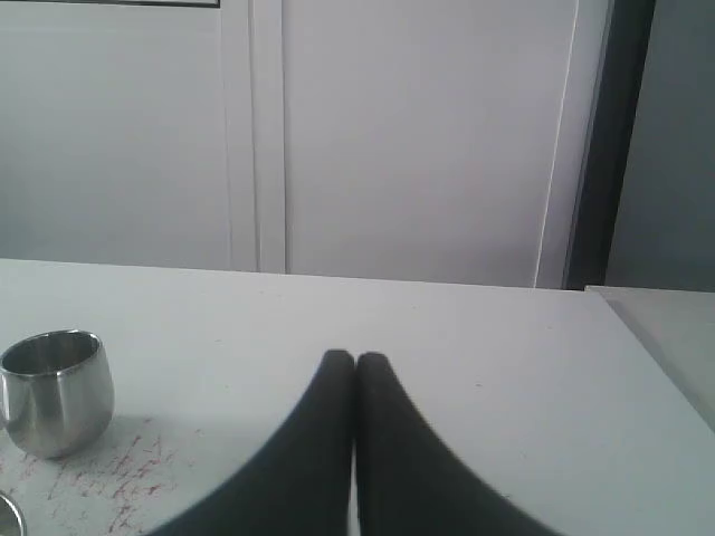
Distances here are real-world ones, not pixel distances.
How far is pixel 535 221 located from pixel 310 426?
115.6 cm

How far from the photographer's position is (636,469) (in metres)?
0.434

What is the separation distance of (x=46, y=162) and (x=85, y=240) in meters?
0.185

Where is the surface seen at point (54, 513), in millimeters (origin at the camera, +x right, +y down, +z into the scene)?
(-205, 183, 377)

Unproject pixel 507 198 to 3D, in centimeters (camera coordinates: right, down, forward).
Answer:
(31.7, -9.7, 115.4)

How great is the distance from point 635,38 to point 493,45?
250 millimetres

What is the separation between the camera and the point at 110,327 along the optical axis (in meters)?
0.634

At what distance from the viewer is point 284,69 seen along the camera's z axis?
3.578 ft

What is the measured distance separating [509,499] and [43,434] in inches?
16.67

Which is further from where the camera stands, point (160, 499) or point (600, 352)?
point (600, 352)

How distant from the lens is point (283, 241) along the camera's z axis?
121.1cm

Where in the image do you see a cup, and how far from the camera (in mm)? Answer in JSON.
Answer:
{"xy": [56, 391], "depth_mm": 390}

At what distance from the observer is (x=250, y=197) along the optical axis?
1180mm

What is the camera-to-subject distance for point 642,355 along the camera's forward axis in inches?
23.48

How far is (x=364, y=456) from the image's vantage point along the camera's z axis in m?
0.092

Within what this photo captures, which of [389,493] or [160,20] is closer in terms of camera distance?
[389,493]

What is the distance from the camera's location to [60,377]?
391 millimetres

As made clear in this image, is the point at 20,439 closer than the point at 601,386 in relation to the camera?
Yes
